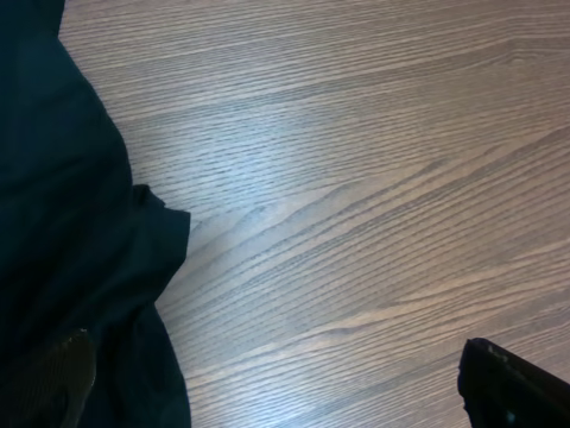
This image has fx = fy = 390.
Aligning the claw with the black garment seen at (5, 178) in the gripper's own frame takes 19 cm to the left and 2 cm down.
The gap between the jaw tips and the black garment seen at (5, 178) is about 26 cm.
